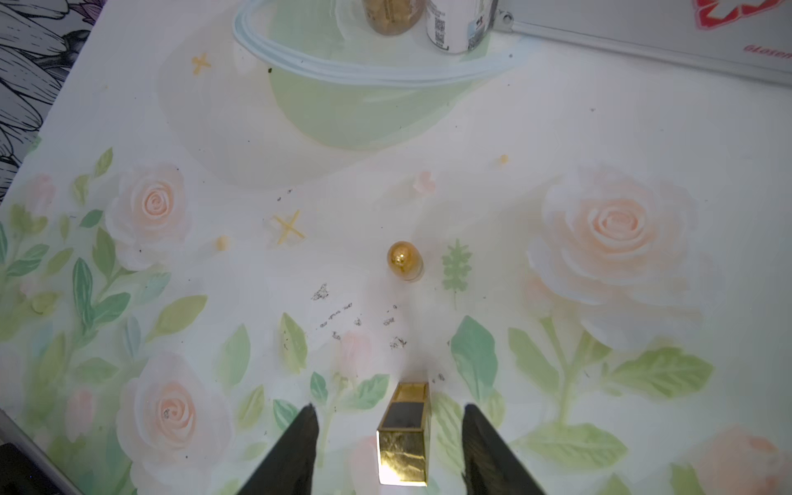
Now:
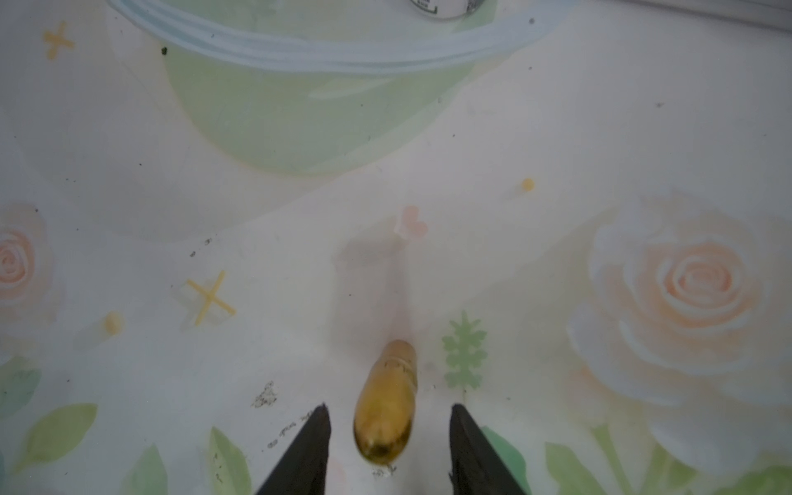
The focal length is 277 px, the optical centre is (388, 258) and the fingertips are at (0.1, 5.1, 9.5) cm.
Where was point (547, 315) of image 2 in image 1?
[513, 243]
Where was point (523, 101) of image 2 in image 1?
[503, 105]
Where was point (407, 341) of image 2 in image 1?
[418, 258]
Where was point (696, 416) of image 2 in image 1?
[612, 312]
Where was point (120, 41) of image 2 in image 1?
[241, 64]
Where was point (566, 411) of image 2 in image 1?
[523, 307]
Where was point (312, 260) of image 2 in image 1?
[357, 204]
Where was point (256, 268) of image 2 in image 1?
[320, 209]
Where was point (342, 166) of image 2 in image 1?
[382, 144]
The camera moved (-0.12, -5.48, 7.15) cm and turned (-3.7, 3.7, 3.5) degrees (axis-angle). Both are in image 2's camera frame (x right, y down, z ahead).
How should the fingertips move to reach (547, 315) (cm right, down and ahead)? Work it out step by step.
In image 1: (513, 243)
Lens distortion: small
Corrected for the turn = (513, 243) rotated by (3.7, -3.7, -3.5) degrees = (491, 219)
Shift in y = 219 − 315 = -96 px
Pixels from centre = 219 − 258 = -39 px
Depth = (focal length × move down − pixels from centre × move ahead) ÷ shift = (277 × (-5.48) − (-39) × 7.15) ÷ (-96) = (-1517.96 − (-278.85)) ÷ (-96) = -1239.11 ÷ (-96) = 12.9 cm
Right of the camera ≈ 7.4 cm
Down from the camera ≈ 2.5 cm
From the fingertips = (right, down, depth) − fingertips = (7.4, 2.5, 12.9) − (0.1, 5.1, 9.5) = (7.3, -2.6, 3.4) cm
Between the fingers? no
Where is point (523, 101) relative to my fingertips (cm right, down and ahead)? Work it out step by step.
In image 1: (503, 105)
Lens distortion: small
Corrected for the turn = (503, 105) rotated by (3.7, -3.7, -3.5) degrees = (476, 78)
Shift in x = 476 − 523 = -47 px
Pixels from centre = 476 − 388 = 88 px
Depth = (focal length × move right − pixels from centre × move ahead) ÷ shift = (277 × (-0.12) − 88 × 7.15) ÷ (-47) = (-33.24 − 629.2) ÷ (-47) = -662.44 ÷ (-47) = 14.1 cm
Right of the camera ≈ 6.9 cm
Down from the camera ≈ -7.5 cm
From the fingertips = (right, down, depth) − fingertips = (6.9, -7.5, 14.1) − (0.1, 5.1, 9.5) = (6.8, -12.6, 4.6) cm
Between the fingers? no
